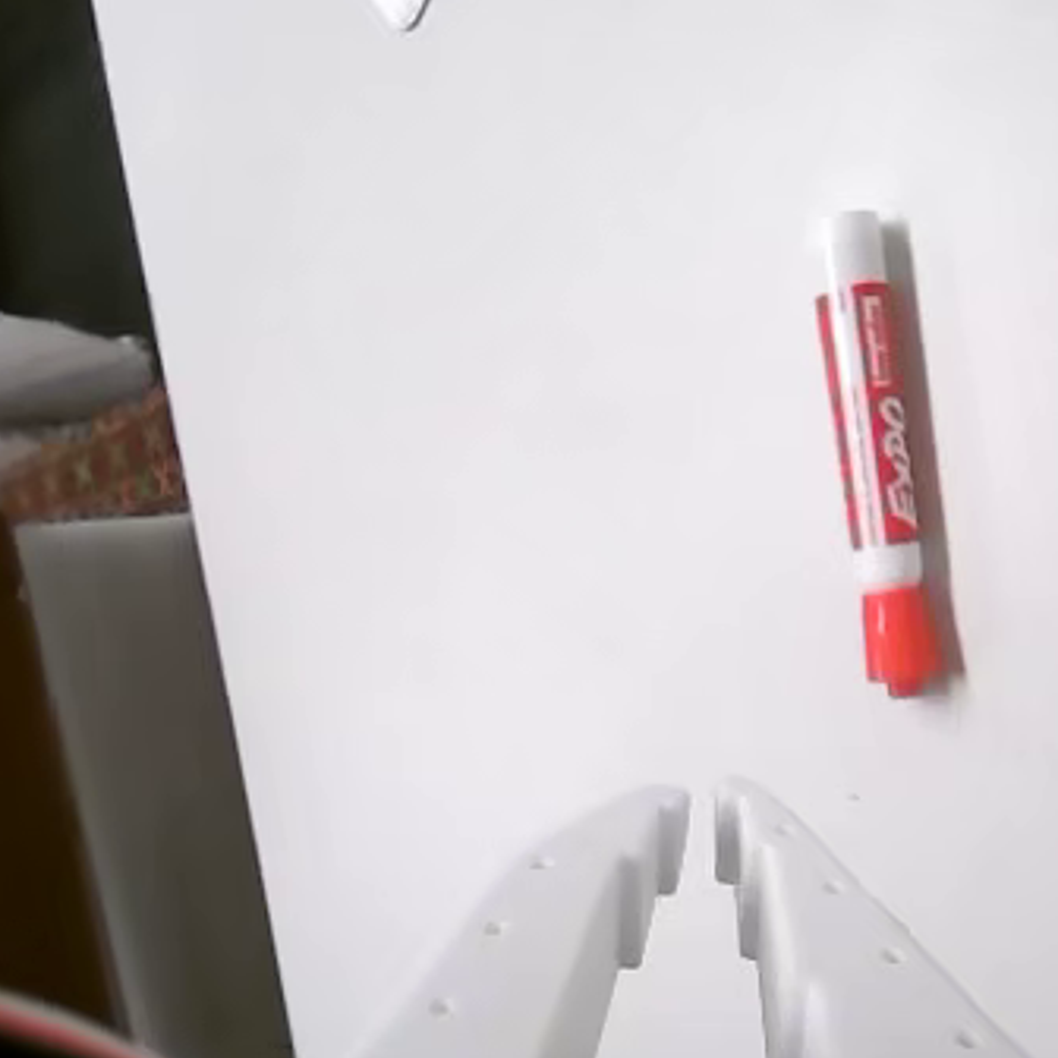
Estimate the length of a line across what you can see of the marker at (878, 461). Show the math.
Physical size ≈ 11.7 cm
Edges: (844, 216), (911, 693)
Size in pixels = √((911 - 844)² + (693 - 216)²) = 482 px
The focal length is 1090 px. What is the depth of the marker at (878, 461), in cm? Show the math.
Depth = focal length × physical size / size in pixels = 1090 × 11.7 / 482 = 26.5 cm
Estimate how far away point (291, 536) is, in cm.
46.6
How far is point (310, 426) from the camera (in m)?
0.441
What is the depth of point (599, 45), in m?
0.316
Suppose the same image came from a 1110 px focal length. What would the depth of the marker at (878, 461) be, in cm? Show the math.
Depth = focal length × physical size / size in pixels = 1110 × 11.7 / 482 = 26.9 cm
